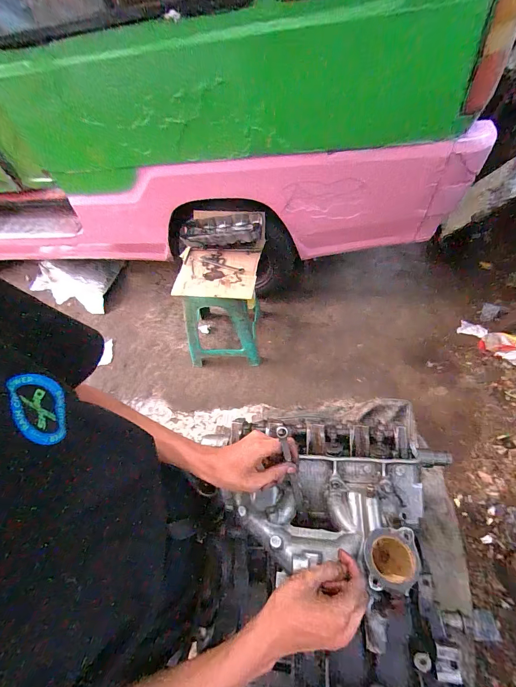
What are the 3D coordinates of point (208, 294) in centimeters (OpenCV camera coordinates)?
(-18.2, -18.0, 114.4)

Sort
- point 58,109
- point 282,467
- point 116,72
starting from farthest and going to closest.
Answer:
point 58,109, point 116,72, point 282,467

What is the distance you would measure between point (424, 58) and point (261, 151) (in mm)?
495

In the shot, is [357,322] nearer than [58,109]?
No

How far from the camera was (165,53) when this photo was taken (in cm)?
82.2

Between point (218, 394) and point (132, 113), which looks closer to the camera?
point (132, 113)

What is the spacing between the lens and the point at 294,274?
1513 mm

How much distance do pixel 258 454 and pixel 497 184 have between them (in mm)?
1815

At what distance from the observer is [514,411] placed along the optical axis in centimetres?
124.0

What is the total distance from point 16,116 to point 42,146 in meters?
0.108

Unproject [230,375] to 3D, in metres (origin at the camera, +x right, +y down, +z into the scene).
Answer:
(-0.132, 0.157, 1.517)

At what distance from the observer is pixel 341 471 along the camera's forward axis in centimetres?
49.0

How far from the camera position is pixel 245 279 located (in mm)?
1155

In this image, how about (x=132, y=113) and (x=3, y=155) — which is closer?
(x=132, y=113)

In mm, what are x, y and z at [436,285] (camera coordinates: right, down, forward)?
(939, -305, 1645)

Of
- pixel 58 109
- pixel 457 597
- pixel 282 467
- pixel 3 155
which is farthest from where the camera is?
pixel 3 155

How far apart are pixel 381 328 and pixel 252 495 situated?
1.291 m

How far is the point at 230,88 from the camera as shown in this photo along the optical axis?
0.891 m

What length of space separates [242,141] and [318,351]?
91.4 centimetres

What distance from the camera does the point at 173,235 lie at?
137.7cm

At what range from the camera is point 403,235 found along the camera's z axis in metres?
1.229

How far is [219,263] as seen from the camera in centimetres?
122.5

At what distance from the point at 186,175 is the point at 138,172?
186 mm
